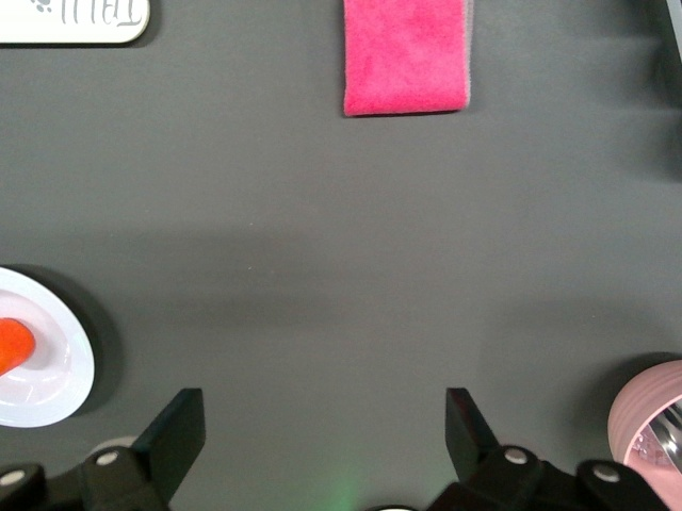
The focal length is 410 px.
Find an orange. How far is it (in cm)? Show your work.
Pixel: (16, 346)
Edge pixels: (17, 320), (17, 366)
Size in the image = 366 - 320 = 46 px
Physical size ≈ 5.4 cm
Depth = focal length · physical size / size in the image = 410 · 5.4 / 46 = 48.1 cm
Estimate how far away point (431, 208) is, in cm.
44.3
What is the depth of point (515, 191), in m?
0.435
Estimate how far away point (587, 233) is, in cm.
44.6
